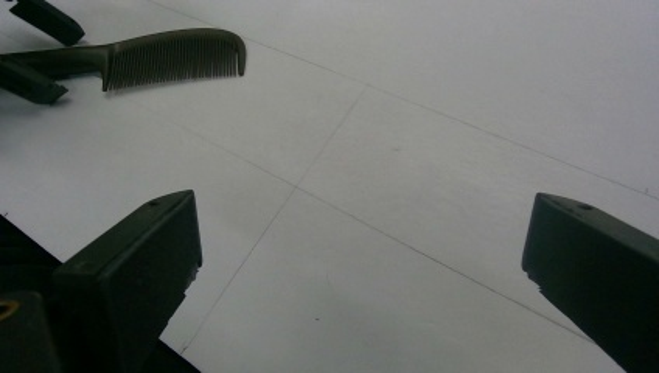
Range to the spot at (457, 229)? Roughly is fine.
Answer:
19 centimeters
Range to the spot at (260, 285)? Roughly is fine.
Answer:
18 centimeters
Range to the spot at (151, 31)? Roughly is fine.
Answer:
28 centimeters
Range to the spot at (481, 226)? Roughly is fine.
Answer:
19 centimeters
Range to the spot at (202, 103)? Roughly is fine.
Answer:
24 centimeters
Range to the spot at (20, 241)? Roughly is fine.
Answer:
20 centimeters
